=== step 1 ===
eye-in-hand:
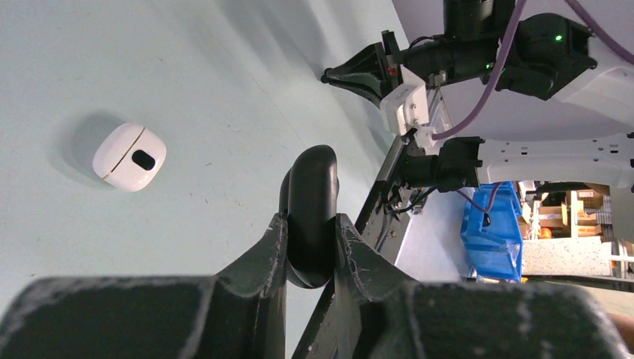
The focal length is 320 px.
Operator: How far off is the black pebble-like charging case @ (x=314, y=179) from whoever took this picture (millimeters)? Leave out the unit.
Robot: 142
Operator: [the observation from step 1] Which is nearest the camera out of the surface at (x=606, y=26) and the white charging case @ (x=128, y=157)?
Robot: white charging case @ (x=128, y=157)
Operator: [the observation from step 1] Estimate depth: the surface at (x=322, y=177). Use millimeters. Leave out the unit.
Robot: 142
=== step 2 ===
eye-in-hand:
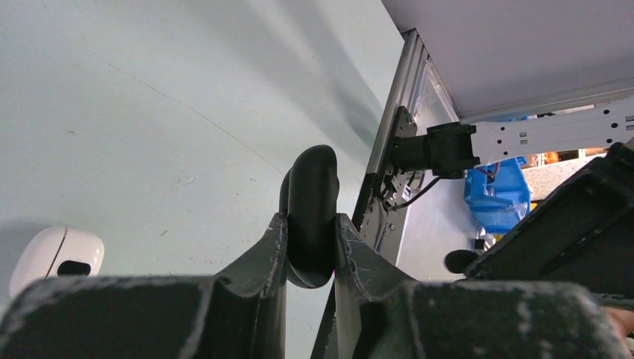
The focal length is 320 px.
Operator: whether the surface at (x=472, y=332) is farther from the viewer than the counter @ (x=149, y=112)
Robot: no
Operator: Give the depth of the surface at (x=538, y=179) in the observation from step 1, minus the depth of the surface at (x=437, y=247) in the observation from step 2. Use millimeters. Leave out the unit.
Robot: -220
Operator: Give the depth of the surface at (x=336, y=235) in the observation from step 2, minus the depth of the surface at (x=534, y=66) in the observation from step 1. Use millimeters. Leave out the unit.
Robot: -214
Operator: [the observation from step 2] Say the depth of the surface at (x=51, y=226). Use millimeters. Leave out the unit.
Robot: 231
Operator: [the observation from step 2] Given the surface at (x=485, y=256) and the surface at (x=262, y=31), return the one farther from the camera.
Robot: surface at (x=262, y=31)
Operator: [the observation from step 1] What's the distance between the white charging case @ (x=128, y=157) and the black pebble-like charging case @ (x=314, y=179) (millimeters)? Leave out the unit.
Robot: 188
